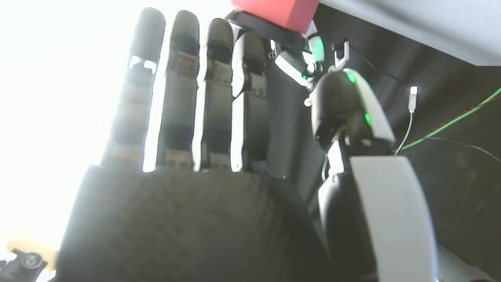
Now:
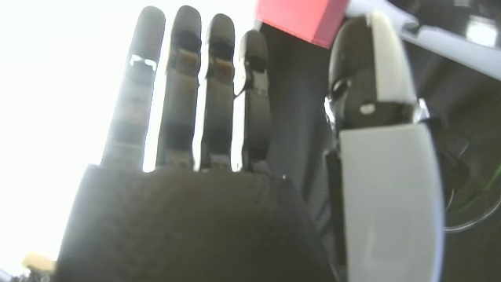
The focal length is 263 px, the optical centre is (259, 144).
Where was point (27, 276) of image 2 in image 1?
[13, 260]
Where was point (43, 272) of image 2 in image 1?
[29, 255]
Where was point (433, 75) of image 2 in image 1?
[412, 62]
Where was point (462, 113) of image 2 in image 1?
[440, 99]
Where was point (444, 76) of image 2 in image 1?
[423, 63]
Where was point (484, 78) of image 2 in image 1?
[460, 65]
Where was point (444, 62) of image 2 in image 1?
[423, 49]
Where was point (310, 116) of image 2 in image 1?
[295, 105]
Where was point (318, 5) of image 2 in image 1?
out of view
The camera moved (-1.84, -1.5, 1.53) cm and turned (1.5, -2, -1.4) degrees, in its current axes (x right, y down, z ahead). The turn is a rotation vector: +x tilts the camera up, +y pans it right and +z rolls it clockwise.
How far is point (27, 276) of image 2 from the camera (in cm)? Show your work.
In image 1: (13, 260)
Lens distortion: too large to triangulate
Depth ≈ 31.0 cm
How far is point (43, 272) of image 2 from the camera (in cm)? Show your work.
In image 1: (29, 255)
Lens distortion: too large to triangulate
Depth ≈ 30.9 cm
